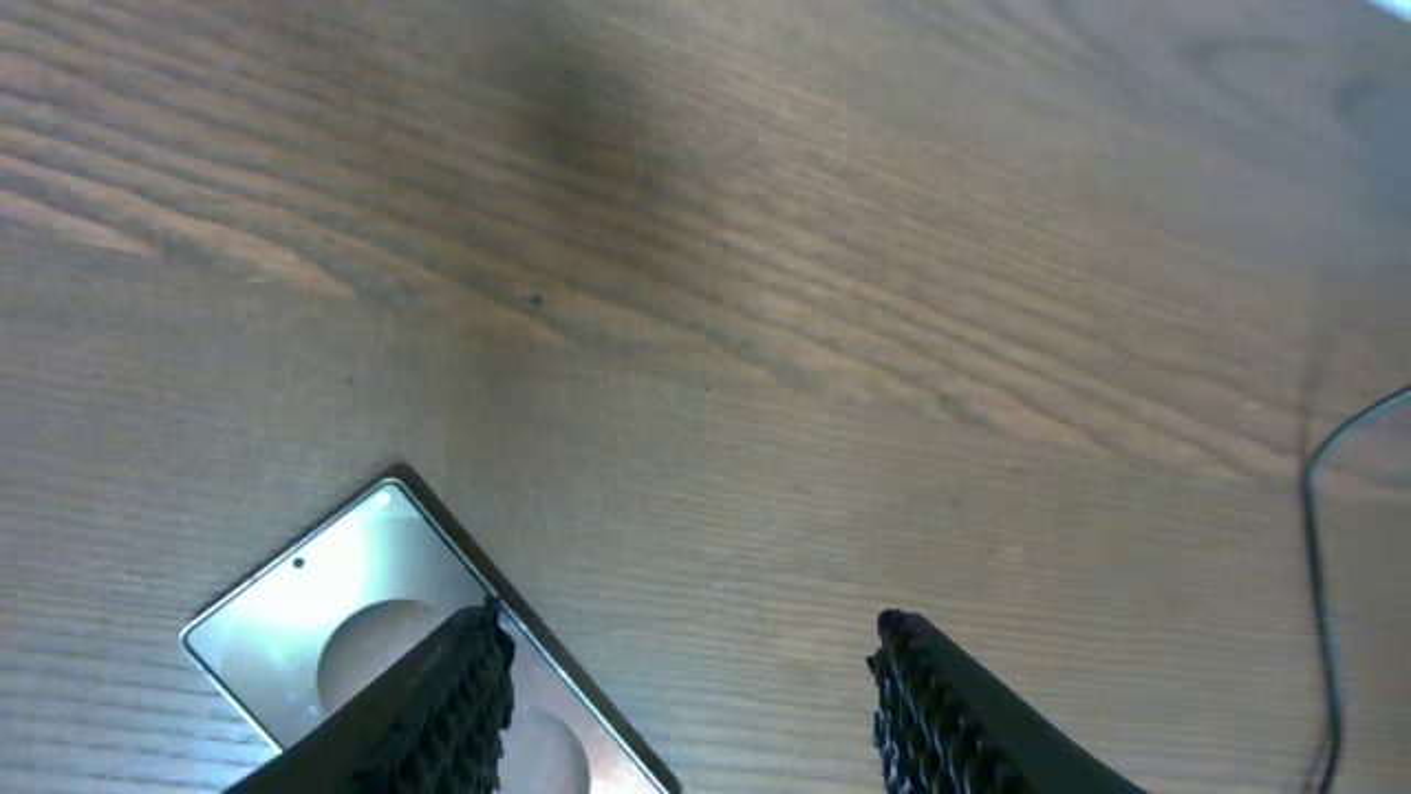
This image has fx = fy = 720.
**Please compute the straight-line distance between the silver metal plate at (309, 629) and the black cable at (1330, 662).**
49.9 cm

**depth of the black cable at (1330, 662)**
38.8 cm

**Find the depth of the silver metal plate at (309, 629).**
22.6 cm

